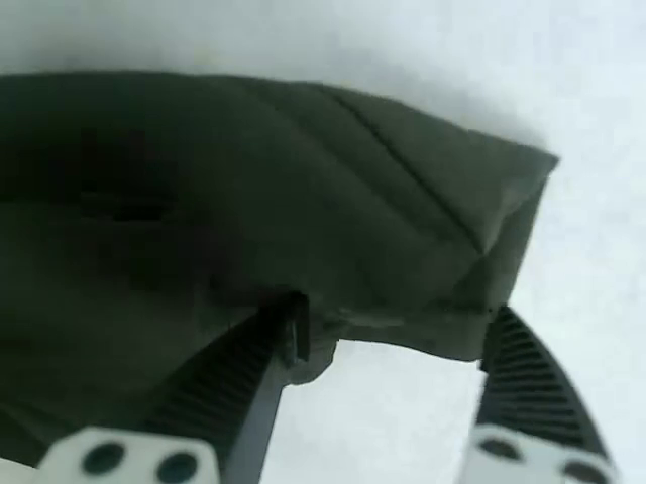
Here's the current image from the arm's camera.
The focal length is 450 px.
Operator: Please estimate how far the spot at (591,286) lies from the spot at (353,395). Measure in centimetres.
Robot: 8.8 centimetres
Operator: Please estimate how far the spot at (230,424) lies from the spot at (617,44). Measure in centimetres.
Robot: 10.7 centimetres
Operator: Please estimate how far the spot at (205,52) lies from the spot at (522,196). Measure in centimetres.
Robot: 8.0 centimetres
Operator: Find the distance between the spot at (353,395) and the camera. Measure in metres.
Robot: 0.169 metres
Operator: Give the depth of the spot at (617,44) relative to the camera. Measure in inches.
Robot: 3.7 inches
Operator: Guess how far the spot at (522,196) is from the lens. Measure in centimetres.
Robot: 11.0 centimetres
